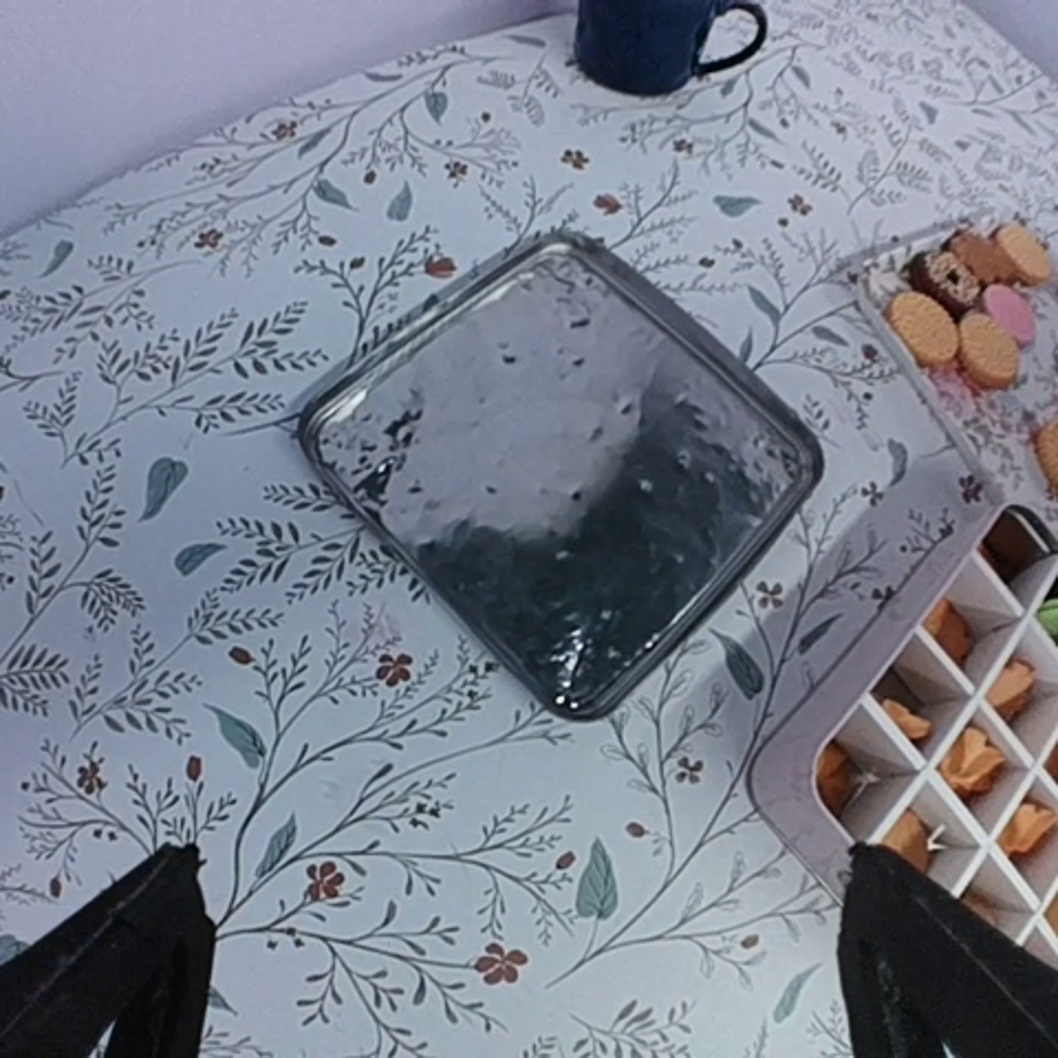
Question: Suppose a sheet of paper hides the photo's right half. Would most of the cookie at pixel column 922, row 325 be hidden?
Answer: Yes.

Question: If the items were listed from top to bottom as they appear in the image, would the dark blue mug come after the square shiny metal lid?
Answer: No.

Question: Which side of the cookie do I nudge, right or left, so it ends up closer to the middle of the image?
Answer: Right.

Question: Where, right or left, would the tray at pixel column 992, row 600 be in a left-right mirrored copy of the picture?
Answer: Left.

Question: If the tray at pixel column 992, row 600 were pushed directly away from the centre of the photo, which way would it move in the image, right or left?
Answer: Right.

